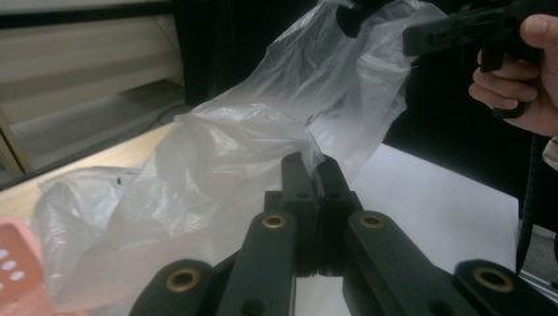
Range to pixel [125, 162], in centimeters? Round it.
about 47cm
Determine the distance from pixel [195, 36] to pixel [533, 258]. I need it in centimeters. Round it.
about 159cm
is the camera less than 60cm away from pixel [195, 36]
no
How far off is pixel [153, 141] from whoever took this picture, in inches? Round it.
about 21in
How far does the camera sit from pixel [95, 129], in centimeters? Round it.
about 162cm
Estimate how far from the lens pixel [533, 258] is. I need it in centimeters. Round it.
about 40cm
